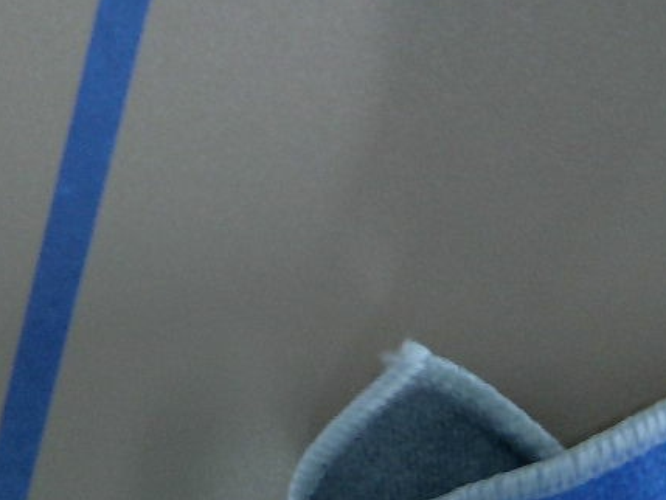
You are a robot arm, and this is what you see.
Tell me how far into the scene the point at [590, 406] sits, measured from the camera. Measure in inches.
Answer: 6.3
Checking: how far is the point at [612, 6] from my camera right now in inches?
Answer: 5.5
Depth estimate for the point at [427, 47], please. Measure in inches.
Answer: 5.6
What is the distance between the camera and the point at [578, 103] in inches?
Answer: 5.7
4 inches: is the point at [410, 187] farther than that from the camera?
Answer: yes
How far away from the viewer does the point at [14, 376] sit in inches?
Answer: 6.4
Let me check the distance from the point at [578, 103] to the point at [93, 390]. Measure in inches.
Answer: 4.8
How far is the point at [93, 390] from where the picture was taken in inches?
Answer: 6.4
